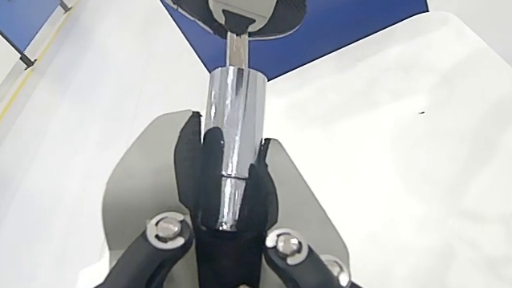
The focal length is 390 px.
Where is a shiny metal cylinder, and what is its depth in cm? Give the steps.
Pixel: (237, 95)
Opposite edges: (223, 229), (240, 67)
Span in the image = √((240 - 223)² + (229 - 67)²) = 163 px
Real span ≈ 4.9 cm
Distance from the camera = focal length × real span / span in the image = 390 × 4.9 / 163 = 11.7 cm
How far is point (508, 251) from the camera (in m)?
0.319
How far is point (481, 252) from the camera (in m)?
0.330
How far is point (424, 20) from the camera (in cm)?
57.6
